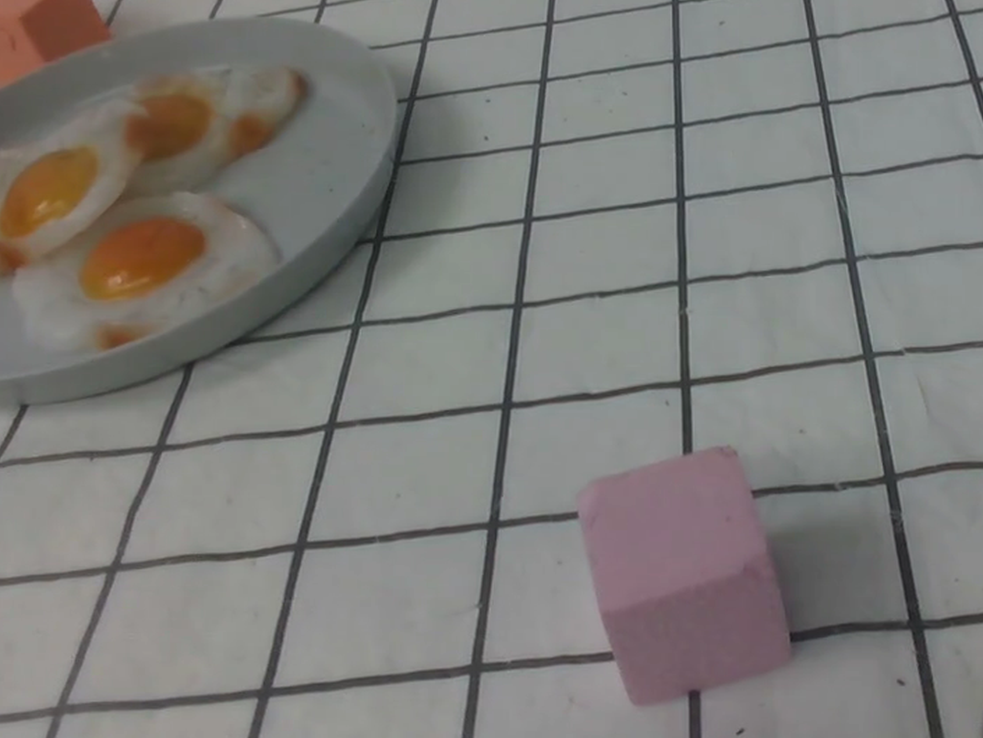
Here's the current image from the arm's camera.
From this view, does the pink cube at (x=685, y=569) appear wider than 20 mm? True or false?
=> true
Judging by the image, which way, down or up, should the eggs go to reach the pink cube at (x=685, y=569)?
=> down
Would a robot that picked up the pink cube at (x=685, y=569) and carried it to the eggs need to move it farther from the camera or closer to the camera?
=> farther
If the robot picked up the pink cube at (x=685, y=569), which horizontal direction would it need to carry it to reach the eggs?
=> left
